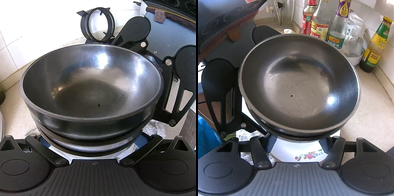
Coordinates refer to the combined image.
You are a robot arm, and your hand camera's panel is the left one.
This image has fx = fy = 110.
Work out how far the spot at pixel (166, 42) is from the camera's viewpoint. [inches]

Around 4 inches

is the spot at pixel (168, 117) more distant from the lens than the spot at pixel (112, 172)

Yes

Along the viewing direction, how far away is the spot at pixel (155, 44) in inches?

Around 4 inches

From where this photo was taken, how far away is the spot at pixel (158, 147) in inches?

Around 3 inches

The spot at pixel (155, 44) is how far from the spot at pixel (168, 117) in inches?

Around 3 inches

